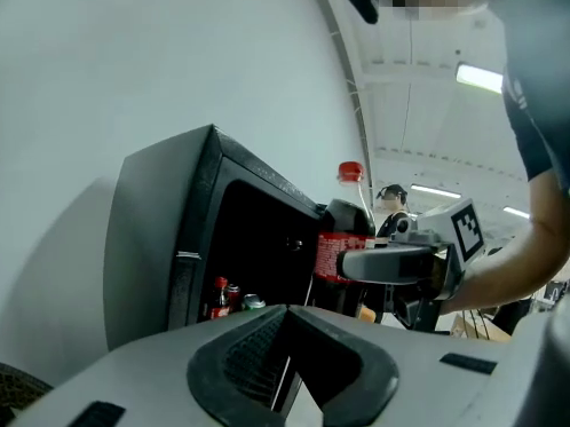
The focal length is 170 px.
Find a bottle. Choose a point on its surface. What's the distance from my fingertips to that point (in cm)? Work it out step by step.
Where the fingertips would meet: at (293, 303), depth ≈ 11.0 cm
Bottle: at (346, 222), depth ≈ 16.8 cm
Forward = object depth − fingertip depth = 16.8 − 11.0 = 5.8 cm
Right of the fingertips ≈ 5.7 cm
Down from the fingertips ≈ -5.5 cm
Straight-line distance = √(forward² + right² + down²) = √(5.8² + 5.7² + (-5.5)²) = 9.8 cm
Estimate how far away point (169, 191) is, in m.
0.14
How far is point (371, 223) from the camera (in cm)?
16.4
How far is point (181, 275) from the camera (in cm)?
13.1
